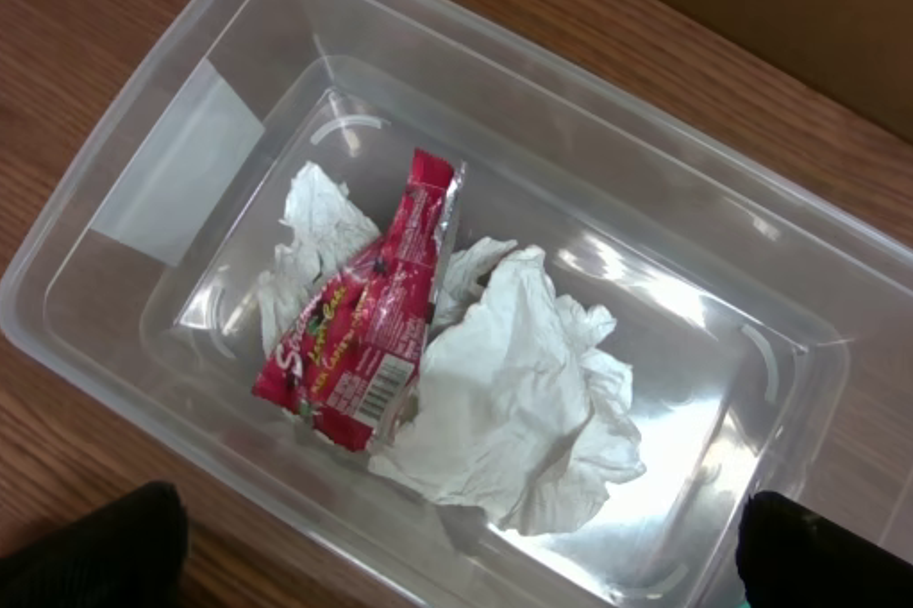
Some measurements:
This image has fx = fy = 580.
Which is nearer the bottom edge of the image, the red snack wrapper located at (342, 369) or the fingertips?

the fingertips

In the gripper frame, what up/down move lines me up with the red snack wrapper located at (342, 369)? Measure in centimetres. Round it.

7 down

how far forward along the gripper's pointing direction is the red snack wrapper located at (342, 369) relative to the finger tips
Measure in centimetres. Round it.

15

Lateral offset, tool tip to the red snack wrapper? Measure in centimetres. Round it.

6 to the left

